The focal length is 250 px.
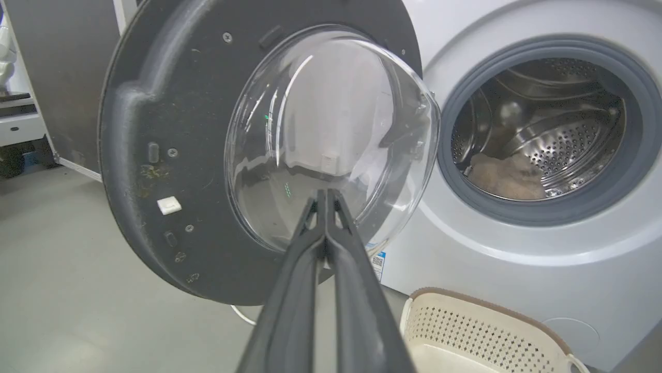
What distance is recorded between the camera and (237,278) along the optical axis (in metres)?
0.294

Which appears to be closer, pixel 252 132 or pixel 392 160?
pixel 252 132

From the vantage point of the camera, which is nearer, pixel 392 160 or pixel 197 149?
pixel 197 149

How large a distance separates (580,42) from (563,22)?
0.133ft

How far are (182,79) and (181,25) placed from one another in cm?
4.0

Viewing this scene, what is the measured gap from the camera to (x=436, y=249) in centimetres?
59.2

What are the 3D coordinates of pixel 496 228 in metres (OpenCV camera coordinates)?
(0.354, 0.102, 0.527)

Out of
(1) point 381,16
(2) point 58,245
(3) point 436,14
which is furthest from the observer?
(2) point 58,245

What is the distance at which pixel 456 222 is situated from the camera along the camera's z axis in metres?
0.564

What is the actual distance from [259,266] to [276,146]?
0.493 feet

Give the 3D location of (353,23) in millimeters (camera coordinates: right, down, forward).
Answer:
(27, -182, 286)

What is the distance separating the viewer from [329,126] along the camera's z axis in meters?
0.282

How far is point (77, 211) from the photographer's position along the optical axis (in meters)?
1.074

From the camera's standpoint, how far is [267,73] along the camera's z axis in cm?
24.1

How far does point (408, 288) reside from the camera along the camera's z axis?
673 mm

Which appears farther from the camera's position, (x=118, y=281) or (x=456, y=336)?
(x=118, y=281)

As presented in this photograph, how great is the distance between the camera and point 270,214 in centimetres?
28.2

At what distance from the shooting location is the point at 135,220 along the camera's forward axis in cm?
21.0

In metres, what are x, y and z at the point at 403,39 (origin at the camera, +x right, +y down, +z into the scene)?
(0.105, -0.203, 0.355)

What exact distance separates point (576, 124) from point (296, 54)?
0.824m

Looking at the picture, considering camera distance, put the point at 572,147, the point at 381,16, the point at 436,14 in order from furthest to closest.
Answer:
1. the point at 572,147
2. the point at 436,14
3. the point at 381,16

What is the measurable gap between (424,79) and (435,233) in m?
0.338

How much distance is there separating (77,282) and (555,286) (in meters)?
1.250
